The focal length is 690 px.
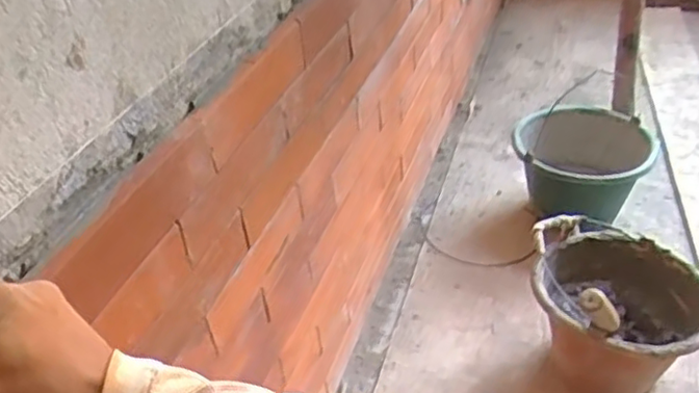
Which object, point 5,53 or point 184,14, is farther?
point 184,14

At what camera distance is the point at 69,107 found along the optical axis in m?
0.503

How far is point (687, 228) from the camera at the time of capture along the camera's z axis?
53.81 inches

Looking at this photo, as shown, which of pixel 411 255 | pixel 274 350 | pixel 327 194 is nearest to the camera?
pixel 274 350

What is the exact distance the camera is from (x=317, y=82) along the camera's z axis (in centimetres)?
87.2

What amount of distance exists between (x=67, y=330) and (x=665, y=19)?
2010mm

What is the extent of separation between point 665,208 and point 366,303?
0.658 meters

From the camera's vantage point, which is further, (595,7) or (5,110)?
(595,7)

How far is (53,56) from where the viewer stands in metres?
0.481

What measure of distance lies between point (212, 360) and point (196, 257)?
5.06 inches

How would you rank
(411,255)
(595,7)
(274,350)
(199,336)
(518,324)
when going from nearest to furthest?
1. (199,336)
2. (274,350)
3. (518,324)
4. (411,255)
5. (595,7)

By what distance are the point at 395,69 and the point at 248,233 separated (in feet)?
1.895

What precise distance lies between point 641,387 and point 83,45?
91.5 cm

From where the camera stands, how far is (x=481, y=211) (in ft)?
4.828

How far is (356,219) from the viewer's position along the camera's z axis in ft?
3.726

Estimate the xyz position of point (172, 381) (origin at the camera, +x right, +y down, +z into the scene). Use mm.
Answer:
(-100, 104, 386)

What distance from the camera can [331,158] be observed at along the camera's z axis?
3.181 ft

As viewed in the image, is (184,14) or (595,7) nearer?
(184,14)

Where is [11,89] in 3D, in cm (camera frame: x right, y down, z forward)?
(-22.2, -7.0, 45.2)

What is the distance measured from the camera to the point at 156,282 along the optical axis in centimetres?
59.3

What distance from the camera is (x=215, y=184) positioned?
66.0 cm

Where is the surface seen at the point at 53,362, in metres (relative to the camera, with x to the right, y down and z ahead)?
(-0.156, 0.088, 0.363)

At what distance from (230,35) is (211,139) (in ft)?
0.400
